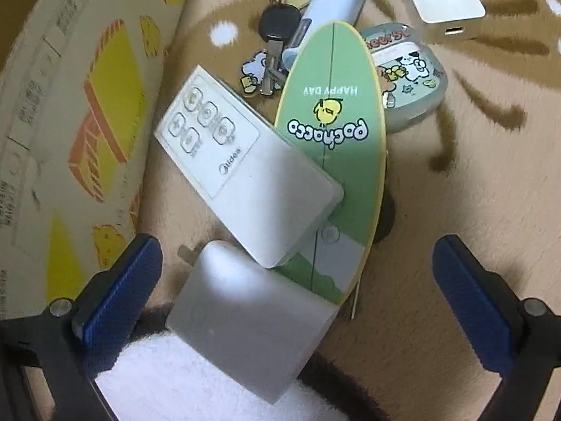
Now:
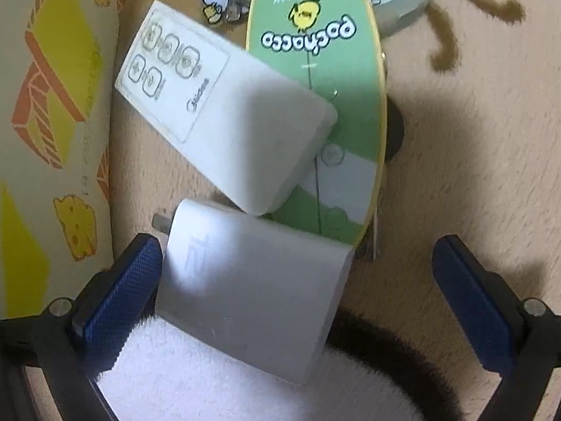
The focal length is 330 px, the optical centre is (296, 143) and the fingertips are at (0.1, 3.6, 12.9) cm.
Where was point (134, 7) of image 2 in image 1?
[179, 58]
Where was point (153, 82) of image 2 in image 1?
[190, 141]
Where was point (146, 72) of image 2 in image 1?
[185, 130]
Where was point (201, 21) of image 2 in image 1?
[238, 91]
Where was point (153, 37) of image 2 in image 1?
[194, 100]
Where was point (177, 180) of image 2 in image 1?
[200, 225]
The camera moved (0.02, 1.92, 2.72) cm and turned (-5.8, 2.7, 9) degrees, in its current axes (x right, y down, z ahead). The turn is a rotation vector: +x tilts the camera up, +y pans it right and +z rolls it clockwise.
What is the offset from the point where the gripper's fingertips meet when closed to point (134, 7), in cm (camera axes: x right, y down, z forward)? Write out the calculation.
In image 1: (179, 58)
Lens distortion: too large to triangulate
Estimated depth ≈ 17.1 cm
Right of the camera ≈ -9.9 cm
Down from the camera ≈ -8.3 cm
Offset = (right, down, depth) − fingertips = (-9.9, -8.3, 17.1) − (0.1, 3.6, 12.9) = (-10.0, -11.9, 4.2) cm
Would closing now pinch that exact spot? no
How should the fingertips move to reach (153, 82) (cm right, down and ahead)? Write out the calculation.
In image 1: (190, 141)
Lens distortion: too large to triangulate
Estimated depth ≈ 13.4 cm
Right of the camera ≈ -6.3 cm
Down from the camera ≈ -2.7 cm
Offset = (right, down, depth) − fingertips = (-6.3, -2.7, 13.4) − (0.1, 3.6, 12.9) = (-6.4, -6.3, 0.5) cm
Would closing now pinch that exact spot? no
